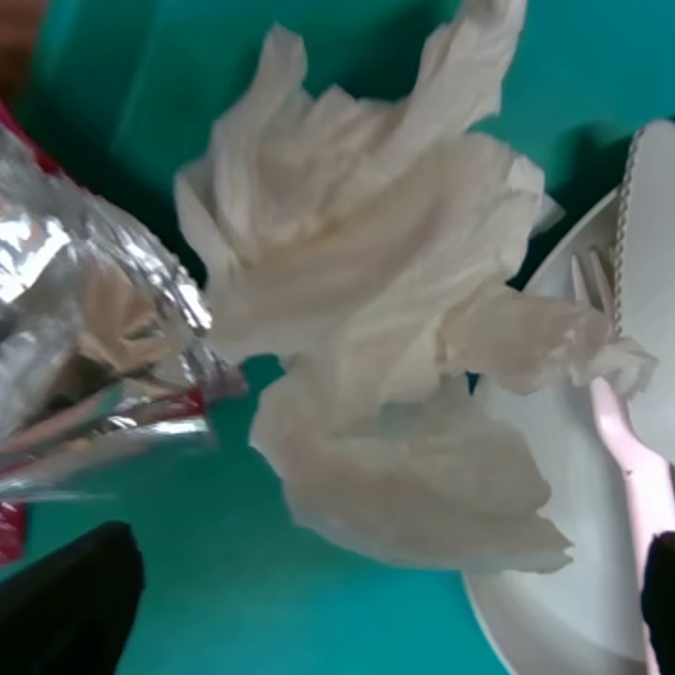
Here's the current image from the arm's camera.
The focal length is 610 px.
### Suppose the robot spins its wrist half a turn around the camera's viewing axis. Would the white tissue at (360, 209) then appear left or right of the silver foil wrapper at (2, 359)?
left

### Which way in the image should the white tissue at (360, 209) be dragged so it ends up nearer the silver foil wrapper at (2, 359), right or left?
left

